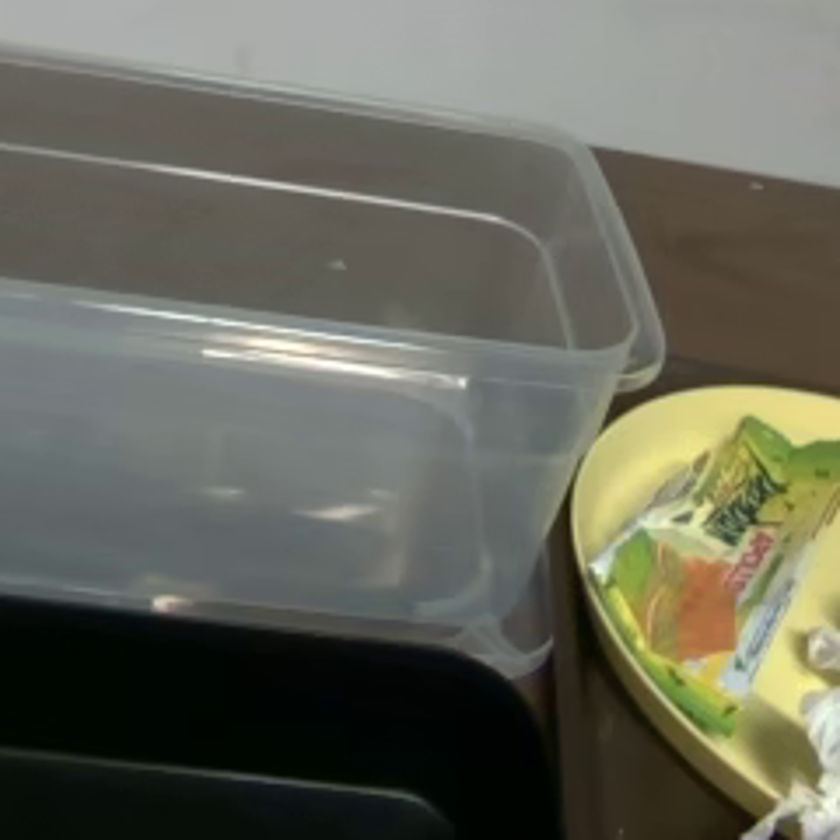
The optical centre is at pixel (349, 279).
With axes x forward, y left, z up, give the vector in metres that goes from the camera to the wrapper. -> (0.340, -0.113, -0.085)
